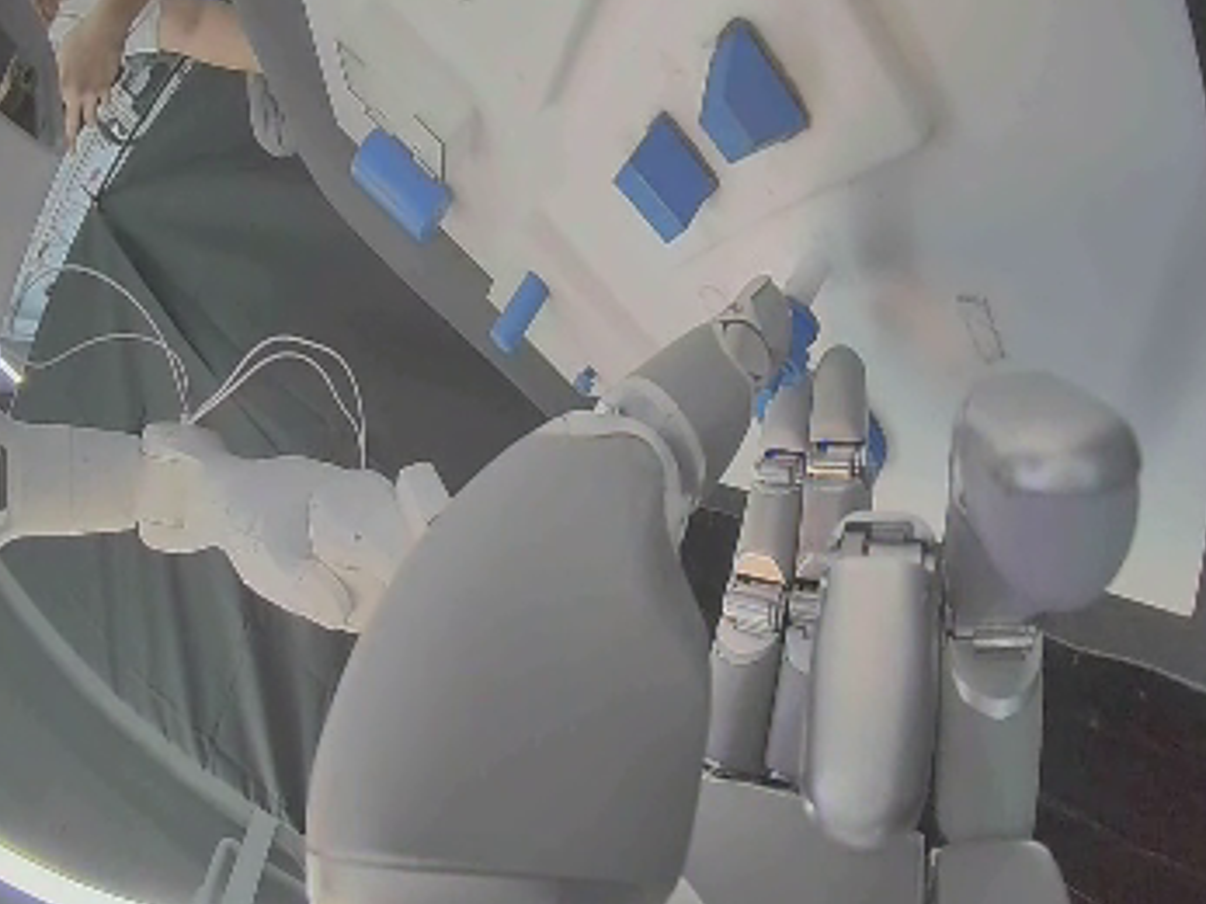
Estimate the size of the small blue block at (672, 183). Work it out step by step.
Actual span ≈ 2.1 cm
Endpoints: (636, 148), (698, 209)
Span in the image = √((698 - 636)² + (209 - 148)²) = 87 px
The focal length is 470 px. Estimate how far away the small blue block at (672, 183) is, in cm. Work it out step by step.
Distance = focal length × actual span / span in the image = 470 × 2.1 / 87 = 11.3 cm
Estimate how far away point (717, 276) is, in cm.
16.3
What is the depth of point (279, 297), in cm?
94.4
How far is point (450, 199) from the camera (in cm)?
26.2
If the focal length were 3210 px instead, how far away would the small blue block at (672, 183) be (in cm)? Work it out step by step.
Distance = focal length × actual span / span in the image = 3210 × 2.1 / 87 = 77.5 cm
